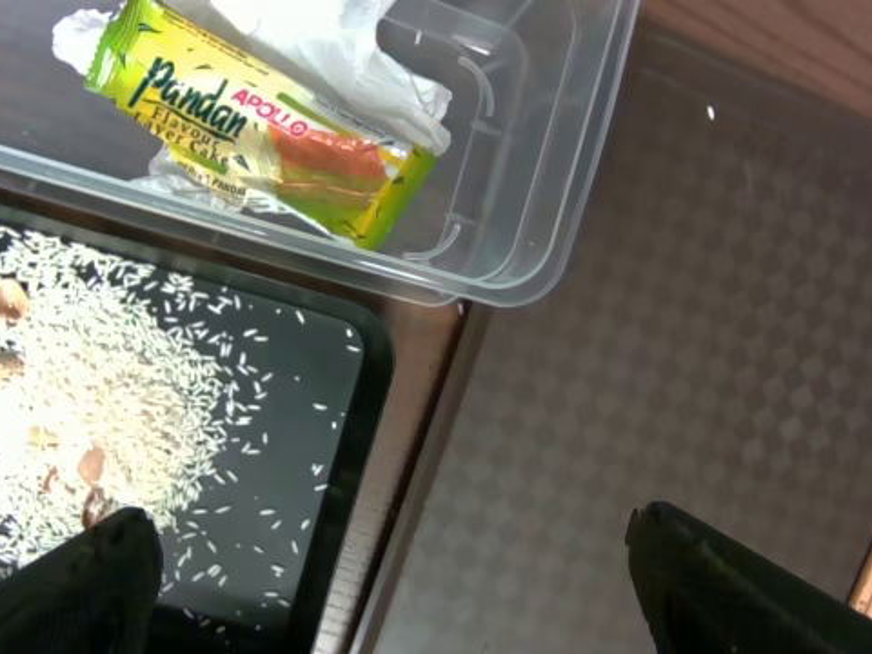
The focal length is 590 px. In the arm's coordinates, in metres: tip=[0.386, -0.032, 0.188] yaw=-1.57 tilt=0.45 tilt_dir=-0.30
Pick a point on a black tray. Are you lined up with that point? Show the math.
Black tray: pixel (331, 373)
Going straight down, the gripper lands at: (330, 386)
Gap right in the picture ≈ 0.000 m
Gap up in the picture ≈ 0.006 m
Picture right, in the arm's axes = (cos(yaw), sin(yaw)) = (cos(-1.57), sin(-1.57)) = (0.001, -1.000)
Picture up, in the arm's axes = (-sin(yaw), cos(yaw)) = (1.000, 0.001)
Move = gap right × picture right + gap up × picture up = 0.000 × (0.001, -1.000) + 0.006 × (1.000, 0.001) = (0.006, 0.000) m
New position = tip + move = (0.386, -0.032) + (0.006, 0.000) = (0.392, -0.032) m
Length of the move = √(0.006² + 0.000²) = 0.006 m
Lined up (within 0.02 m)? 0.006 < 0.02, so yes
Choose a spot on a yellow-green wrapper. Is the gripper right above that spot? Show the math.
Yellow-green wrapper: pixel (258, 137)
Going straight down, the gripper lands at: (330, 386)
Gap right in the picture ≈ -0.032 m
Gap up in the picture ≈ 0.109 m
Picture right, in the arm's axes = (cos(yaw), sin(yaw)) = (cos(-1.57), sin(-1.57)) = (0.001, -1.000)
Picture up, in the arm's axes = (-sin(yaw), cos(yaw)) = (1.000, 0.001)
Move = gap right × picture right + gap up × picture up = -0.032 × (0.001, -1.000) + 0.109 × (1.000, 0.001) = (0.109, 0.032) m
New position = tip + move = (0.386, -0.032) + (0.109, 0.032) = (0.495, 0.000) m
Length of the move = √(0.109² + 0.032²) = 0.114 m
Lined up (within 0.02 m)? 0.114 ≥ 0.02, so no
